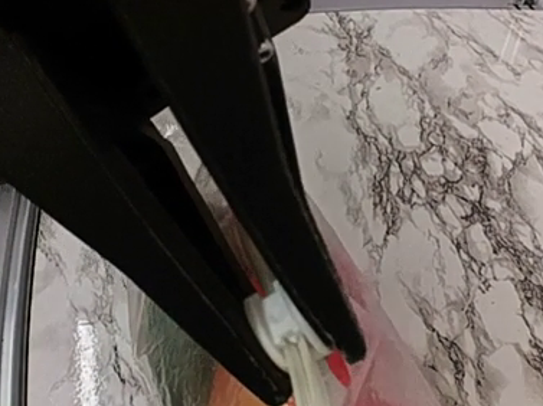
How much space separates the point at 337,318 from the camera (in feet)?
0.251

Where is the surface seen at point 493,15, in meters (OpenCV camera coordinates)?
(0.322, -0.276, 0.641)

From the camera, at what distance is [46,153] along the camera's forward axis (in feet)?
0.223

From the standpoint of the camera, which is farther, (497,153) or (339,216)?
(497,153)

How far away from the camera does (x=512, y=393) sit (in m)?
0.311

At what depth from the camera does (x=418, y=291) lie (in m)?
0.368

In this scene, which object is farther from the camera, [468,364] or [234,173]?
[468,364]

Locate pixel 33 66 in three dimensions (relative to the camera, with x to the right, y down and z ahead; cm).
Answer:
(-3.5, -2.0, 6.6)

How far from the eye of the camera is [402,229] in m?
0.405

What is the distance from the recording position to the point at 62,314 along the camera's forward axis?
356mm

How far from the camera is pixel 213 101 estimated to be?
69 millimetres

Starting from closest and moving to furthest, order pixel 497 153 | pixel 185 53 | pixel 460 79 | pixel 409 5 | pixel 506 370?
pixel 185 53 → pixel 506 370 → pixel 497 153 → pixel 460 79 → pixel 409 5

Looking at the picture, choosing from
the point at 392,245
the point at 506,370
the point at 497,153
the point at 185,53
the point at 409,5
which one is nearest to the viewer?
the point at 185,53

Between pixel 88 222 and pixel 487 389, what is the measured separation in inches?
13.00

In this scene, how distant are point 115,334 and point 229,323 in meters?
0.301

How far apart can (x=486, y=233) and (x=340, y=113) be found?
191 millimetres

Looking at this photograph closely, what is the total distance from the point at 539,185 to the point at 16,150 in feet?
1.553

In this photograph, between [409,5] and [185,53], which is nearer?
[185,53]

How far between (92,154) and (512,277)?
15.06 inches

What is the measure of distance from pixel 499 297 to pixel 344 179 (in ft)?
0.555

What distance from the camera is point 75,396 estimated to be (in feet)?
1.033

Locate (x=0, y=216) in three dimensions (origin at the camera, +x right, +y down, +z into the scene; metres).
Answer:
(-0.251, 0.013, 0.415)

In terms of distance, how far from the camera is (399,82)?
1.737 feet
